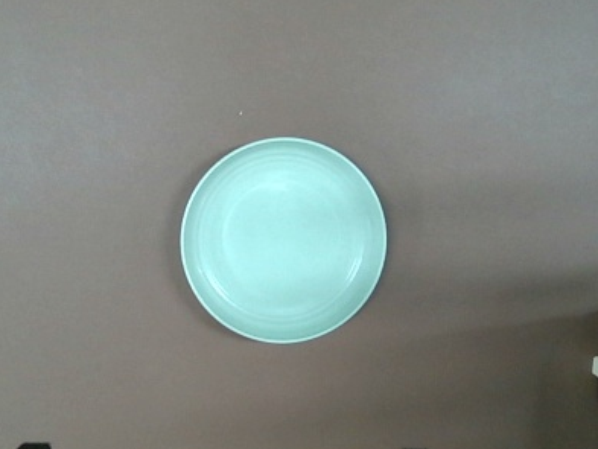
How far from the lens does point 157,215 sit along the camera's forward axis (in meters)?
0.55

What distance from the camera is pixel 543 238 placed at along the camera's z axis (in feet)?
1.87

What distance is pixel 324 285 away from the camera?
556 mm

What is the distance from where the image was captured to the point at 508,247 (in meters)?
0.57

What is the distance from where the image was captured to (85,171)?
53.6 centimetres

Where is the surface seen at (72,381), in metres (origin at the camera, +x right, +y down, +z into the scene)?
(-0.221, 0.153, 0.553)

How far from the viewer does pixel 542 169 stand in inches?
22.12

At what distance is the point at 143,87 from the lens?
0.53 metres

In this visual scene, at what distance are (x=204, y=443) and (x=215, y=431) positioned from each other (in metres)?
0.02

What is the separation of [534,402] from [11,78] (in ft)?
1.91

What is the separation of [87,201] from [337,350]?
27.5 centimetres

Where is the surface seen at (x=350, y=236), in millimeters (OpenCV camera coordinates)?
(47, 12, 552)

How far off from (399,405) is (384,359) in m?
0.05

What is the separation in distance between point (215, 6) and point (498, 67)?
25.9cm

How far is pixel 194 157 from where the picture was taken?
1.782 ft

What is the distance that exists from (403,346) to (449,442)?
0.11 m

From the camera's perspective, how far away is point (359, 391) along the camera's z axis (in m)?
0.57

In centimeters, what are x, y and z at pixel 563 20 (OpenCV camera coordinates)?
(23.5, -18.1, 55.1)
